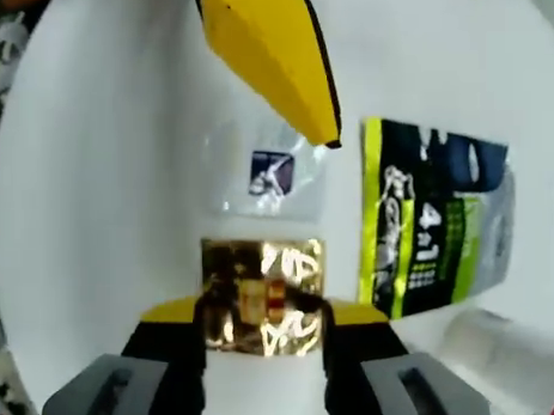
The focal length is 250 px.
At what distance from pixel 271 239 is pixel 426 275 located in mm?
100

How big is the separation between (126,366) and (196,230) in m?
0.08

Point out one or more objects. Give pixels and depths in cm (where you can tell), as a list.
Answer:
- crinkled gold sachet [263,292]: 12.7 cm
- green-and-black sachet [434,217]: 13.4 cm
- white table [102,202]: 11.7 cm
- small clear sachet [269,172]

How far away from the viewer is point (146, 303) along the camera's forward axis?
12.1cm

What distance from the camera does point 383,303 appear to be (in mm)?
133

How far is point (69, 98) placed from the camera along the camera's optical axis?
111 mm

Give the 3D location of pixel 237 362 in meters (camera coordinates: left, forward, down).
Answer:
(0.022, 0.127, 0.091)

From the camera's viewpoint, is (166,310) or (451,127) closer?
(166,310)

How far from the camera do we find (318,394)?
13.3 cm

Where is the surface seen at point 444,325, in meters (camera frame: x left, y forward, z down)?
(-0.123, 0.142, 0.089)

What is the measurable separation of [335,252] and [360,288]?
0.089 ft

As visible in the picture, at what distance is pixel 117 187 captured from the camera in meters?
0.12

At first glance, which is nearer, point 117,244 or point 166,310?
point 166,310

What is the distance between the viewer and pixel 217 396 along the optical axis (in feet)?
0.41

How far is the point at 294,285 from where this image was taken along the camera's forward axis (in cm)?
12.9

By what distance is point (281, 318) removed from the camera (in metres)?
0.13

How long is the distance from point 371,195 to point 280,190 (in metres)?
0.05
